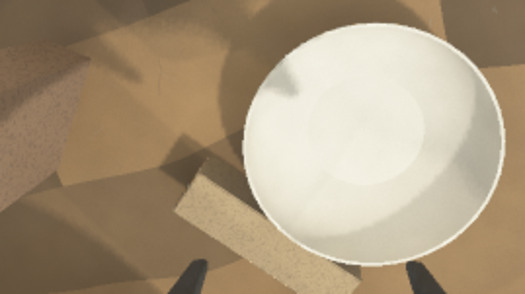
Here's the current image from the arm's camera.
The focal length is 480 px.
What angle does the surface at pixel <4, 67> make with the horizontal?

Around 90 degrees.

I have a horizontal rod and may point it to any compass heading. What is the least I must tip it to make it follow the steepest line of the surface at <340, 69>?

Around 28 degrees.

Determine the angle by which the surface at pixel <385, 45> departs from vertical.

Around 50 degrees.

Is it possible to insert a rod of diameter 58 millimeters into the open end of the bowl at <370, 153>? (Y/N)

Y.

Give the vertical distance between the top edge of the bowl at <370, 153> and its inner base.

Around 26 millimeters.

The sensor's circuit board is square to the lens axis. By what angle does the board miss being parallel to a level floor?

Around 21 degrees.

